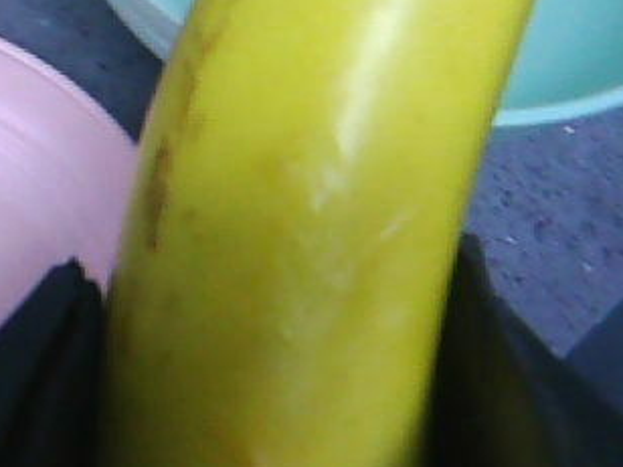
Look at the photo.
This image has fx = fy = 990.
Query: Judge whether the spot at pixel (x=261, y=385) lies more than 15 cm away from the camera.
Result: no
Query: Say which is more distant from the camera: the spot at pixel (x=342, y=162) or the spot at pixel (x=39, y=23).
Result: spot at pixel (x=39, y=23)
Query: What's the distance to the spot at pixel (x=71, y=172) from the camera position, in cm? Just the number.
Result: 25.7
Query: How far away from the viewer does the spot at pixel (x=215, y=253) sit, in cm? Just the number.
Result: 9.9
